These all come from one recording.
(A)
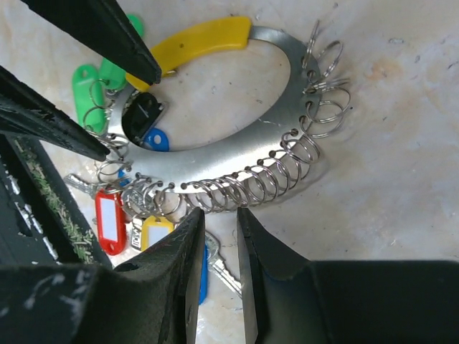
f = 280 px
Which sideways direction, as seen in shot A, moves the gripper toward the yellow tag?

left

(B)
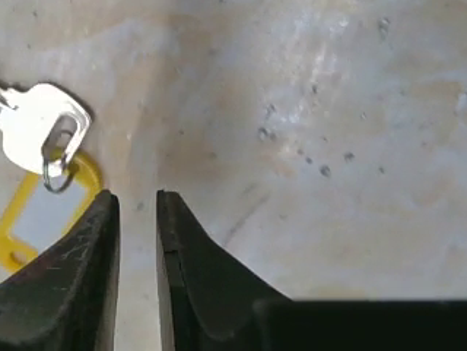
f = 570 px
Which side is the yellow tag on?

left

